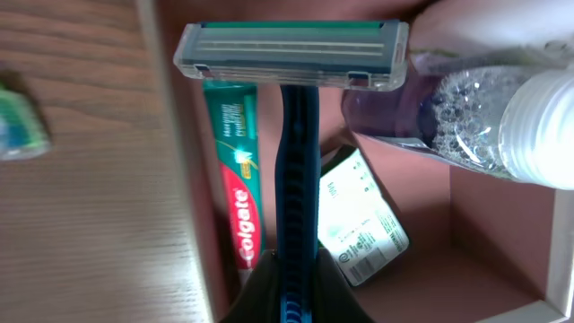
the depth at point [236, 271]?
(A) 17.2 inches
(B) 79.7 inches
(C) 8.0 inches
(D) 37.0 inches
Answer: (C)
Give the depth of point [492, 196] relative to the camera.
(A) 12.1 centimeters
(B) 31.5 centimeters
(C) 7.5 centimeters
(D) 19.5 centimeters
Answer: (D)
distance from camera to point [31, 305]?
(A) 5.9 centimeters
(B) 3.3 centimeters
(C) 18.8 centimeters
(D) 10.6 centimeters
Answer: (C)
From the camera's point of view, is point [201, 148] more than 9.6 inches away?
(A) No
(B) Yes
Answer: (A)
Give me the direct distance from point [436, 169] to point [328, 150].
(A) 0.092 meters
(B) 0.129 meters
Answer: (A)
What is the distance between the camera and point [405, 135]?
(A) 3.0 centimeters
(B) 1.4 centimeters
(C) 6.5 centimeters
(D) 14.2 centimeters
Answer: (D)
